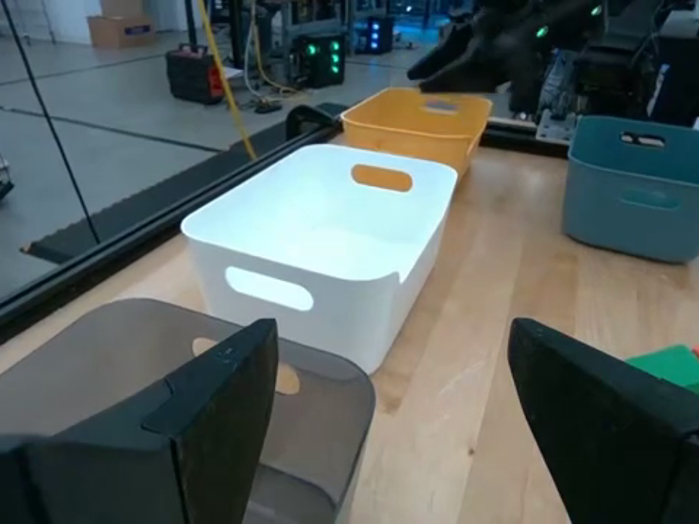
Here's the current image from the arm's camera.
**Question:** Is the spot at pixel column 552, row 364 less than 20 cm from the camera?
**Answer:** yes

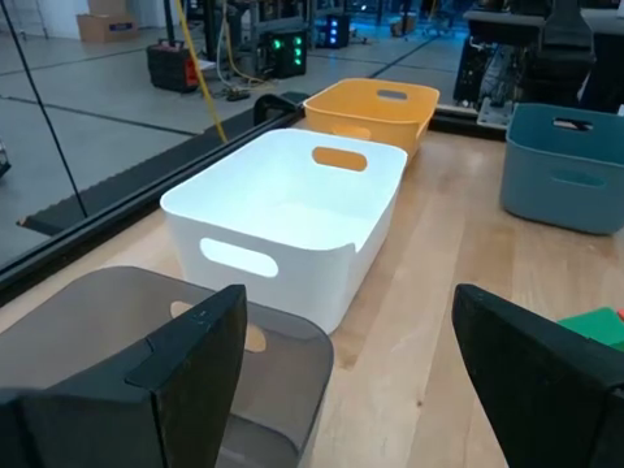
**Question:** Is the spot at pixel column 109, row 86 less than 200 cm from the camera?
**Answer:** no

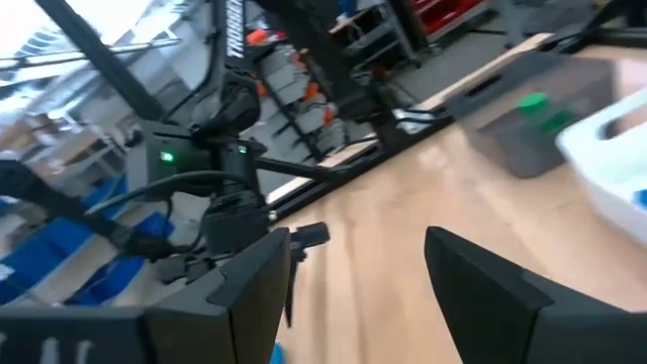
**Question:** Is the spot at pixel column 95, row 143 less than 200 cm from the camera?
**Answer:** no

